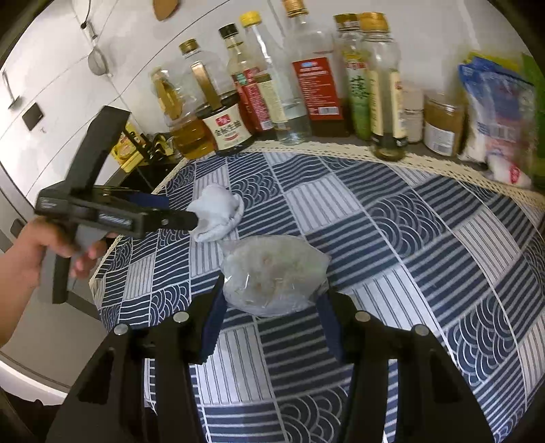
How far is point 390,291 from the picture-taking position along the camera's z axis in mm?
152

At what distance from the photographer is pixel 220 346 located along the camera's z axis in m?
0.174

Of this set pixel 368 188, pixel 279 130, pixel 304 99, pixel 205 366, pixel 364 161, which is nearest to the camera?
pixel 205 366

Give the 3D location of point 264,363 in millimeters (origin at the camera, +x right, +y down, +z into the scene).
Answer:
(-4, 117, 152)

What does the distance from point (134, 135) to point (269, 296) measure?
0.877 metres

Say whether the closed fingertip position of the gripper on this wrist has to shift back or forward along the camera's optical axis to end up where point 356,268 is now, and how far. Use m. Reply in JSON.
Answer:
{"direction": "forward", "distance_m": 0.049}

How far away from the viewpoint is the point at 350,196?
23.2 cm

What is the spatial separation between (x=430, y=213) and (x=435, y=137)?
0.426 feet

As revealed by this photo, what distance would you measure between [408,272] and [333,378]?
111 millimetres

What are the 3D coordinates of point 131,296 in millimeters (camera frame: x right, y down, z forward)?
(-211, 108, 257)

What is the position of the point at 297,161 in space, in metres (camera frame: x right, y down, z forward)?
(0.043, -0.100, 0.309)

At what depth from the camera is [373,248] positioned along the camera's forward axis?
18.3 cm

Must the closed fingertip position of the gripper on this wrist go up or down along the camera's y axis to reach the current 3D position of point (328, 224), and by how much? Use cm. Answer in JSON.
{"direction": "up", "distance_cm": 3.9}

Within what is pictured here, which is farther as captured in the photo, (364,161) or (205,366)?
(364,161)

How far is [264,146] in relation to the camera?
37.7 centimetres

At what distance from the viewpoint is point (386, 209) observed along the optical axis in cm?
20.2

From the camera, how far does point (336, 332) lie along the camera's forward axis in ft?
0.237

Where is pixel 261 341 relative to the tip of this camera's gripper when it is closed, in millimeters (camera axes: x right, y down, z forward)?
(-9, 66, 37)

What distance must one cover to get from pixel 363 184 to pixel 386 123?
86 millimetres

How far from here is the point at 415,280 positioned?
0.482ft

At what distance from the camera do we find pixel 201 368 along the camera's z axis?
163mm

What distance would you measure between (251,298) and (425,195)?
223 millimetres

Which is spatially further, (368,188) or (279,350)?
(368,188)

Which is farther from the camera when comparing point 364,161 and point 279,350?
point 364,161

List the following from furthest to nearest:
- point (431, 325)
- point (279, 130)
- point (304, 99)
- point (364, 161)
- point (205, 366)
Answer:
point (279, 130) > point (304, 99) > point (364, 161) > point (205, 366) > point (431, 325)

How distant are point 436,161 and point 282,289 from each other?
282 millimetres

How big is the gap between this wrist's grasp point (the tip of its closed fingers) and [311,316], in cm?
6.5
